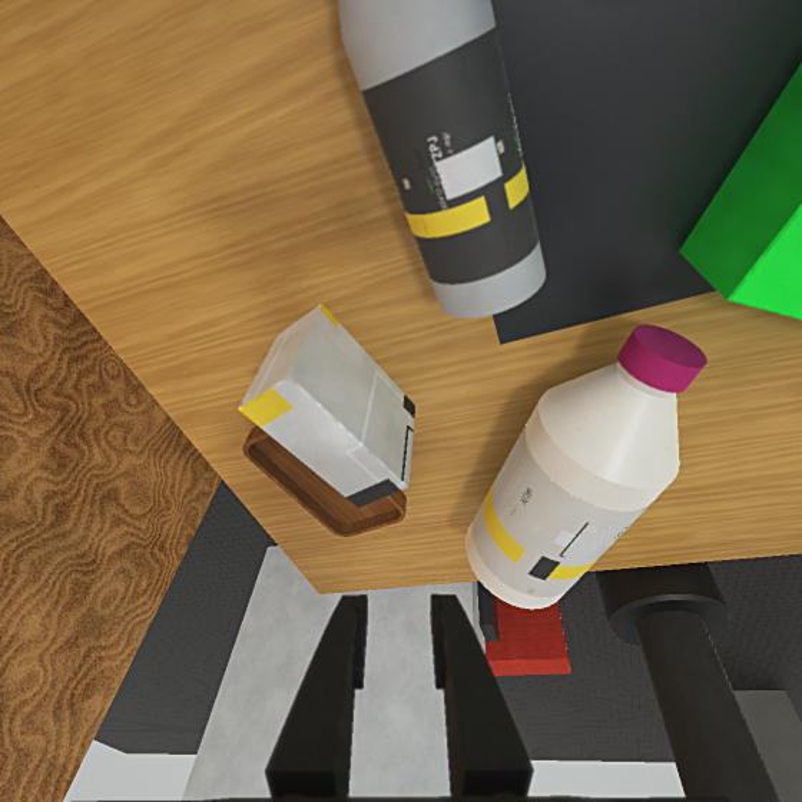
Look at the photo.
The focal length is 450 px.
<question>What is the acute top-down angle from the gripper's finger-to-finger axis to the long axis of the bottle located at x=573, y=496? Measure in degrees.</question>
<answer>78</answer>
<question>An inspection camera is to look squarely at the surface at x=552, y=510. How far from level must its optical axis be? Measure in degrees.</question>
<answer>56</answer>
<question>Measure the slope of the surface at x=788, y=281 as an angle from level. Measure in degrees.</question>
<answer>0</answer>
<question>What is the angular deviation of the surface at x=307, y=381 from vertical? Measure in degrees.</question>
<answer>1</answer>
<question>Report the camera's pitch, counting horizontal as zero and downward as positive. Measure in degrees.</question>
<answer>50</answer>
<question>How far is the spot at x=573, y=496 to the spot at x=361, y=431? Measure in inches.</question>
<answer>3.9</answer>
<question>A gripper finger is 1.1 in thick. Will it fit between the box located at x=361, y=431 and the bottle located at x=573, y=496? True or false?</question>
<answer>True</answer>
